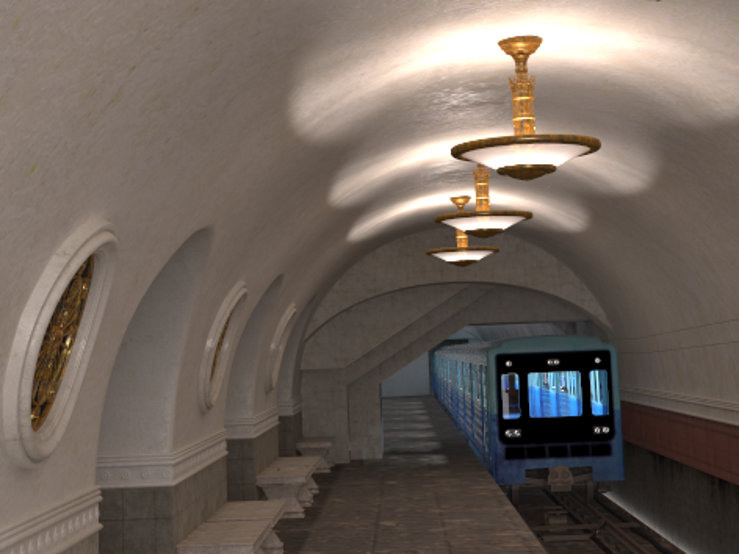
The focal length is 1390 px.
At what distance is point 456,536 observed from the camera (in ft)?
48.7

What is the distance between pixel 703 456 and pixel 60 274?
12.9m

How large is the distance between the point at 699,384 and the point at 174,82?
494 inches

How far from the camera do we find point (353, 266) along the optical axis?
77.7 feet

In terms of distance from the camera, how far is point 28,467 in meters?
6.56

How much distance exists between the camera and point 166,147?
23.3 feet

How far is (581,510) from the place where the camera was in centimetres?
2496

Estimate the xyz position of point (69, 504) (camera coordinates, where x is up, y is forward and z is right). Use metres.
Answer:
(-1.22, 7.61, -1.61)

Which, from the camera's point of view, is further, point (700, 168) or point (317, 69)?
point (700, 168)

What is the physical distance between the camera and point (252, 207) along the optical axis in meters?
10.7

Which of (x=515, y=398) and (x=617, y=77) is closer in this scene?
(x=617, y=77)

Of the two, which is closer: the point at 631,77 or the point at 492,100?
the point at 631,77

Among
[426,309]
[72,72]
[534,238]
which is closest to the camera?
[72,72]

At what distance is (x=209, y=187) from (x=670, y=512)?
13.7m

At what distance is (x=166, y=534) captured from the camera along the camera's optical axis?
11.0 metres

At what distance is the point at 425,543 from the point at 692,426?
5.39 m

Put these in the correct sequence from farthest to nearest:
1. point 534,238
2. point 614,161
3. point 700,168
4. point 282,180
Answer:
point 534,238, point 614,161, point 700,168, point 282,180

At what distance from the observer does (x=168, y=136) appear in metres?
6.98

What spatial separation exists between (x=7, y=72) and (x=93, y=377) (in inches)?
144

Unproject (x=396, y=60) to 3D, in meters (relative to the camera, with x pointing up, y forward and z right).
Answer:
(1.43, 9.10, 0.18)

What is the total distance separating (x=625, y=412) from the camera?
23.7 m

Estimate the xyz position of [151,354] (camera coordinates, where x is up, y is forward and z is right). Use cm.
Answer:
(-60, 1099, -171)

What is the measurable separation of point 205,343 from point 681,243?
18.9 ft
